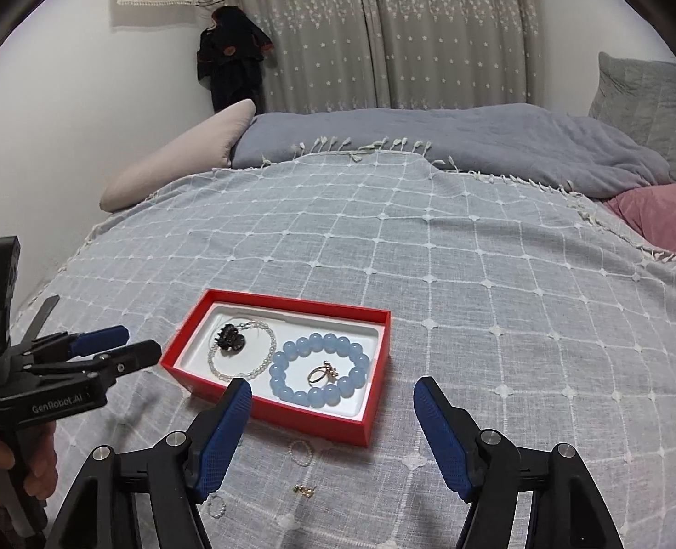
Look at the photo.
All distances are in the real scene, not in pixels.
Query: Report the point-to-point distance between the point at [402, 346] and the point at [184, 399]. Spell it out.
Result: nine inches
Query: Distance of the point at [278, 241] relative to the point at [309, 454]? Spell it out.
Result: twelve inches
Query: Can you see whether the point at [422, 409] or the point at [309, 454] is farther from the camera?
Result: the point at [309, 454]
Query: Can you measure the point at [311, 484] to the point at [344, 472]? Spell it out.
Result: one inch
Query: Give me the depth of the point at [184, 399]. Spell it out.
Result: nine inches
Query: What's the distance to the point at [344, 472] from the camera position? Spell it out.
Result: seven inches
Query: Estimate how far from the lens the point at [278, 241] is. Spell it out.
Result: seventeen inches
